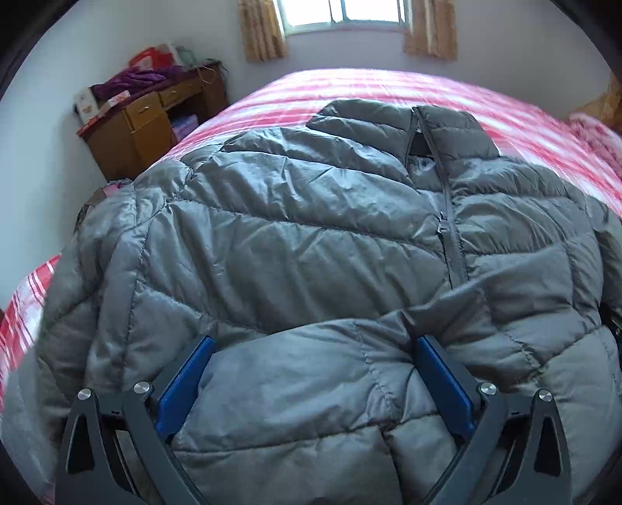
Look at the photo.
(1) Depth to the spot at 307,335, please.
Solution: 3.6 inches
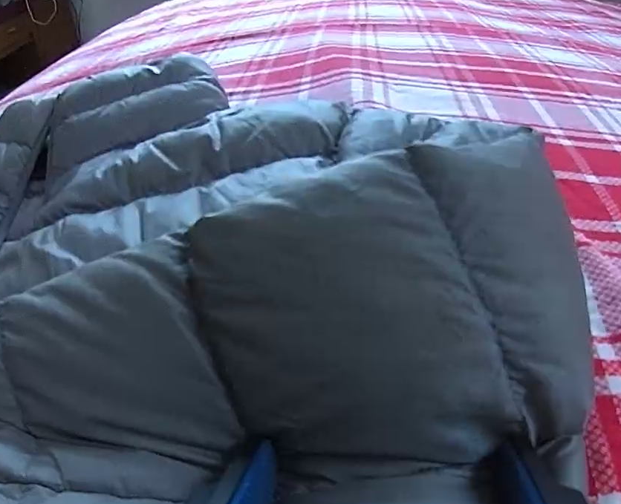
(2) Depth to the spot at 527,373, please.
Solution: 3.5 inches
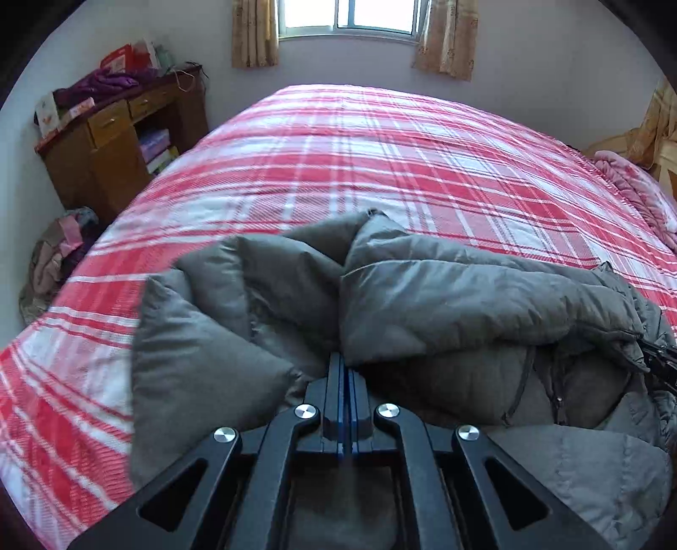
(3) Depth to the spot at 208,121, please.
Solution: 58.8 inches
